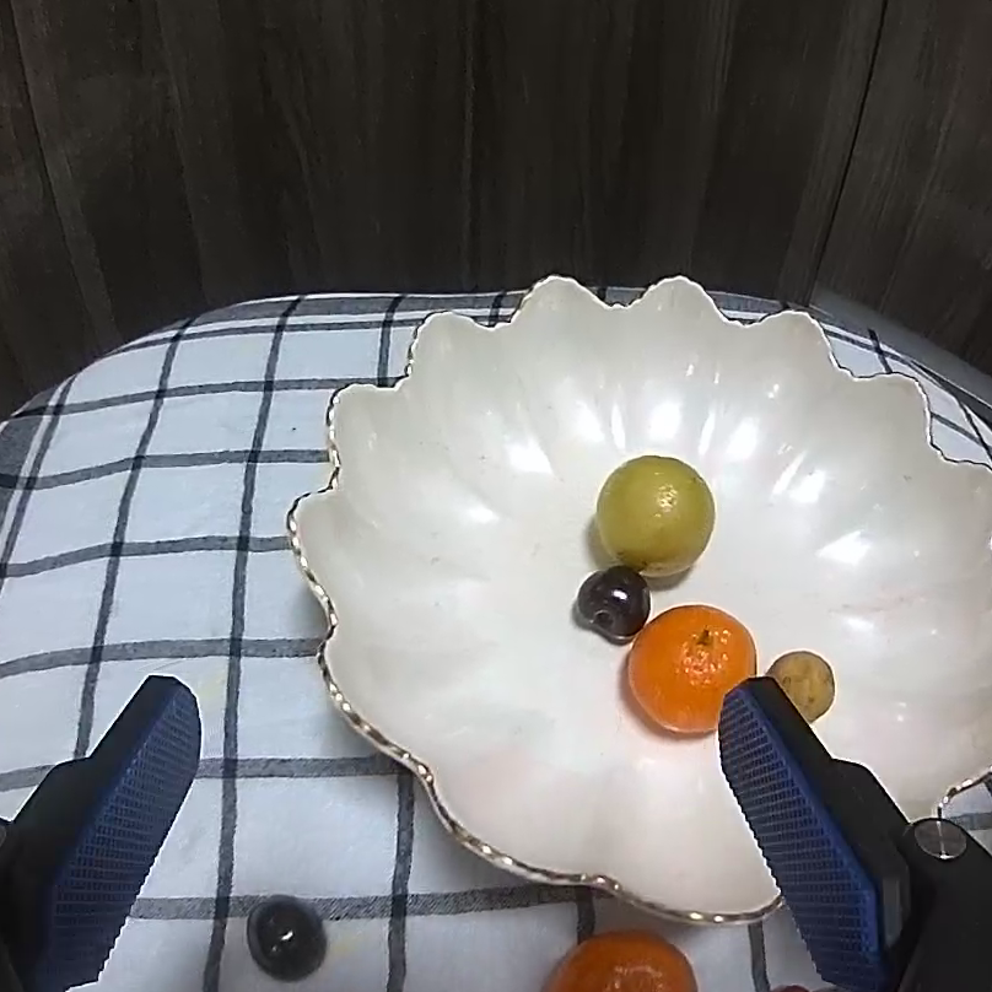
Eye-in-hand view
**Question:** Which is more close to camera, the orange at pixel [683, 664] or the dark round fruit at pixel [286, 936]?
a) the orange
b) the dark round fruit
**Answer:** b

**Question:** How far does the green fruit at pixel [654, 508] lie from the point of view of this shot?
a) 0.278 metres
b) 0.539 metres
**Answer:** a

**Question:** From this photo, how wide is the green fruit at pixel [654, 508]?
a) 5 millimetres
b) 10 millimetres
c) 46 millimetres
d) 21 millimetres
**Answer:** c

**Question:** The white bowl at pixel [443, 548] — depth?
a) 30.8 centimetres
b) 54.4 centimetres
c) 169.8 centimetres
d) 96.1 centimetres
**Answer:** a

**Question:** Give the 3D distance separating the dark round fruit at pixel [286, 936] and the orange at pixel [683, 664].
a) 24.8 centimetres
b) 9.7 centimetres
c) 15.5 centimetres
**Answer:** c

